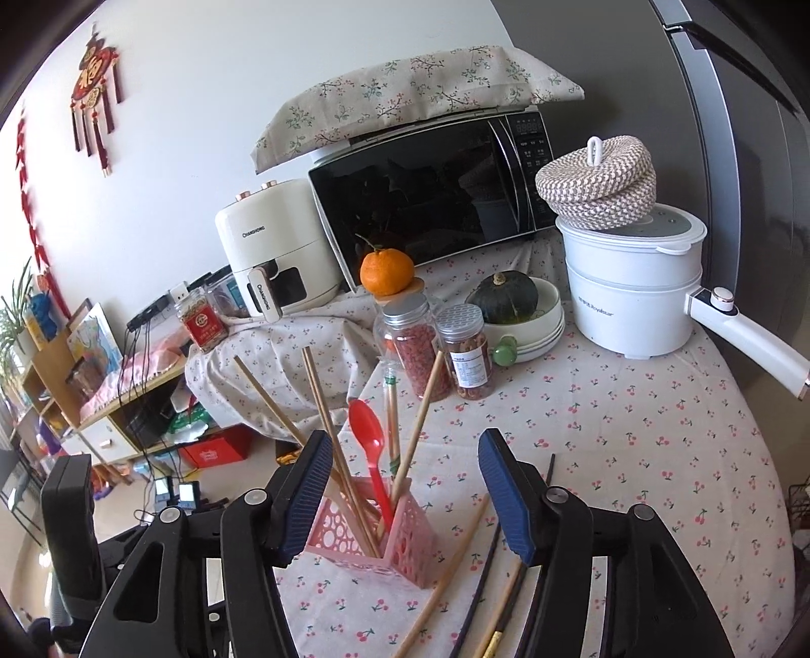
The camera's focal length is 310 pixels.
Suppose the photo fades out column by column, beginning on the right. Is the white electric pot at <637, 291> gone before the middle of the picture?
Yes.

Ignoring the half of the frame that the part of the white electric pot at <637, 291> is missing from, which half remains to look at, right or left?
Right.

